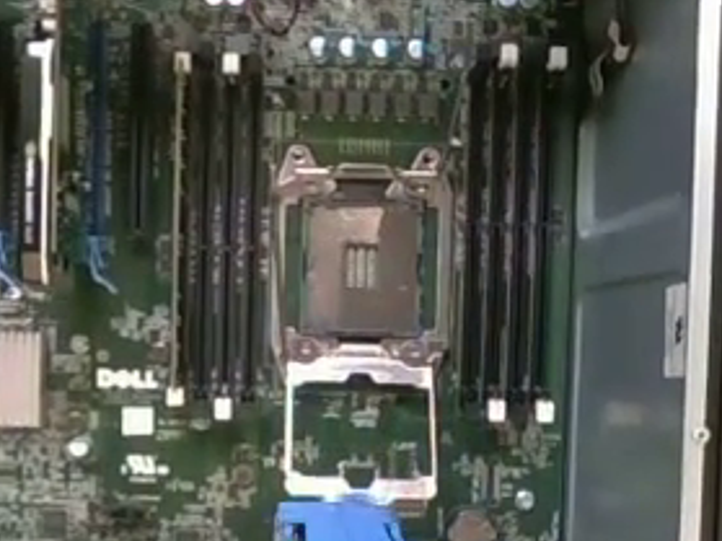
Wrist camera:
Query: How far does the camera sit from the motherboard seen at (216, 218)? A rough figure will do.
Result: approximately 45 cm
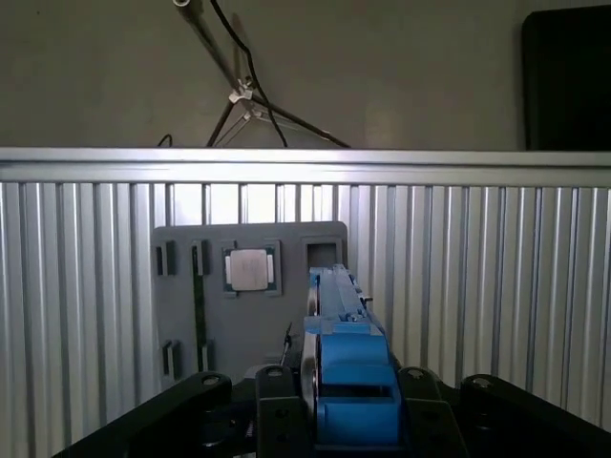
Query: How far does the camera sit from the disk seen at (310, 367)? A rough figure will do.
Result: approximately 12 cm
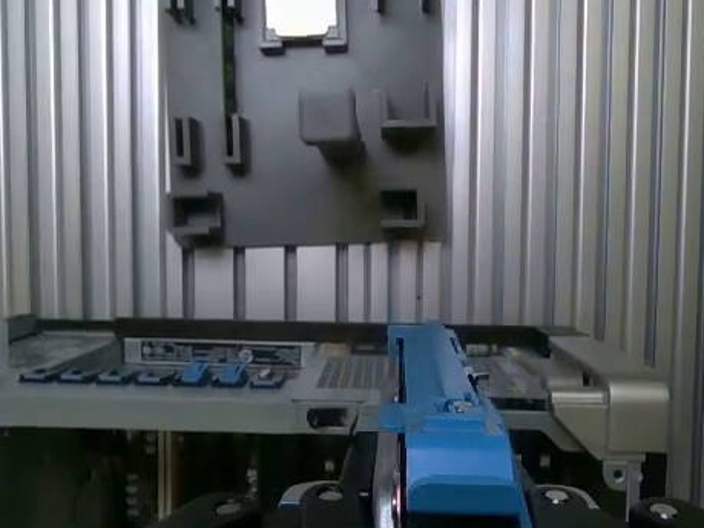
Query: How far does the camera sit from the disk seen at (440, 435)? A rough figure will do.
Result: approximately 12 cm
